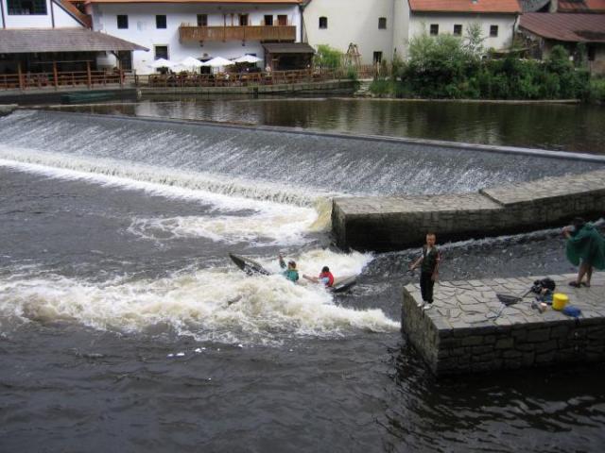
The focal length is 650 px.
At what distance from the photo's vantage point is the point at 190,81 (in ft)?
139

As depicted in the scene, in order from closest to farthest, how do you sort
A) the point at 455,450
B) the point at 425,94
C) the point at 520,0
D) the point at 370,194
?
the point at 455,450
the point at 370,194
the point at 425,94
the point at 520,0

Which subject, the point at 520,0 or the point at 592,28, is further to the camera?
the point at 520,0

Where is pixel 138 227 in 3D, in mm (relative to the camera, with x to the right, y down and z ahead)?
(-4312, 37, 17141)

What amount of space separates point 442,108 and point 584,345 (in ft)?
92.4

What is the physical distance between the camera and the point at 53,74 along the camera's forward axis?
40.0m

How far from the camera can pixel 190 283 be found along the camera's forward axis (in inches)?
516

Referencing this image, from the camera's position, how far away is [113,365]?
1022 centimetres

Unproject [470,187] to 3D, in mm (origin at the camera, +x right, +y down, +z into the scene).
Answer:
(4705, -1100, 18281)

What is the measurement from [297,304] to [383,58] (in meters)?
40.4

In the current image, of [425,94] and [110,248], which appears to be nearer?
[110,248]

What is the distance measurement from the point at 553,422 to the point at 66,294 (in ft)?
29.3

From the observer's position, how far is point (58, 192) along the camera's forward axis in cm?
2117

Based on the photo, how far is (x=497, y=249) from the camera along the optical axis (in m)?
14.5

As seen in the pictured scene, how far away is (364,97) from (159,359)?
33.3 metres

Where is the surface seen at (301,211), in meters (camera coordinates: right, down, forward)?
(-0.04, -0.41, 18.19)

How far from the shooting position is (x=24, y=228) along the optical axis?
17219 mm

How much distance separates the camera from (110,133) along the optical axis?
2681cm

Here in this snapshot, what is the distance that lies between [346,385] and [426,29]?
41849 millimetres

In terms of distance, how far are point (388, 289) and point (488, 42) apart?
40.1 metres

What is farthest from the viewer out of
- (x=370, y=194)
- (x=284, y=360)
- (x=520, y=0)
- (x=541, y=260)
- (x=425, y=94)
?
(x=520, y=0)

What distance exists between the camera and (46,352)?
10.6 m

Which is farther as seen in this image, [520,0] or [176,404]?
[520,0]
